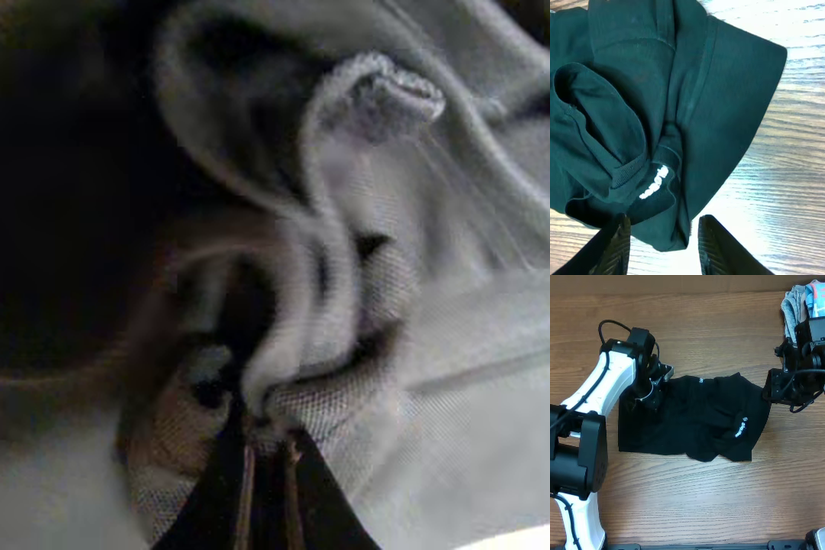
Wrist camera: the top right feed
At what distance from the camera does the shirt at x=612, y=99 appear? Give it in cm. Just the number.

21

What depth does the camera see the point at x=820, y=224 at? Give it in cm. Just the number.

23

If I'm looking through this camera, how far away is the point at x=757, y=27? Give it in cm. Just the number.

20

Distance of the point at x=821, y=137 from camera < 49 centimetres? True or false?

True.

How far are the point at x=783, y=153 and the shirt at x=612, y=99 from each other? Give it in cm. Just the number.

15

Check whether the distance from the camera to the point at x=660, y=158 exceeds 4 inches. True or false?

True.

